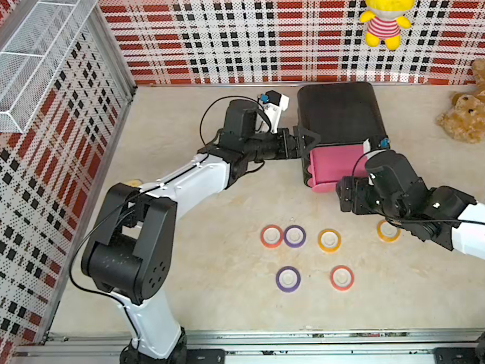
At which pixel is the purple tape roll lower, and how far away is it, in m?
(288, 278), 0.866 m
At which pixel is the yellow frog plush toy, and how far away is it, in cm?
(389, 1), 93.7 cm
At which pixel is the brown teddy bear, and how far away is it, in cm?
(470, 117), 104.2 cm
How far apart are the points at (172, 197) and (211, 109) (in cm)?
29.7
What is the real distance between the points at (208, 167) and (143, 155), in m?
0.53
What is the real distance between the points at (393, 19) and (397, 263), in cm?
59.2
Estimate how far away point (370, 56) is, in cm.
123.0
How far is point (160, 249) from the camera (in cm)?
49.0
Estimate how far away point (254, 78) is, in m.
1.29
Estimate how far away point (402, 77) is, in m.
1.29
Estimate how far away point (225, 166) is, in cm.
67.1
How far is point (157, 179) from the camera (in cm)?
56.5
